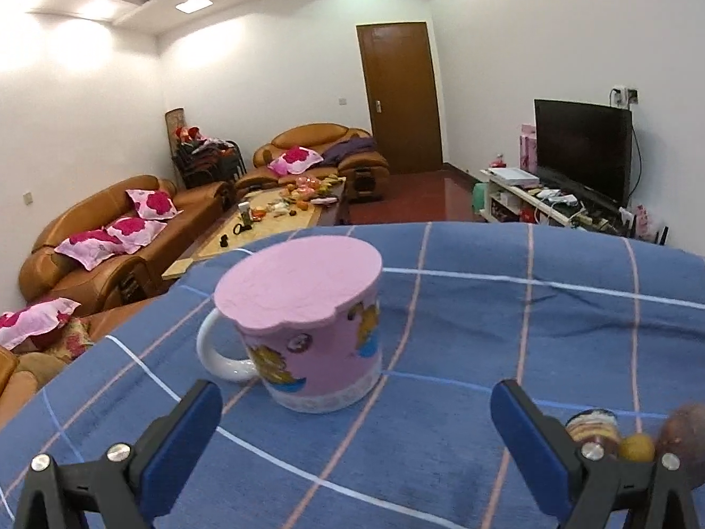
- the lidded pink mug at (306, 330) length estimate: 116 mm
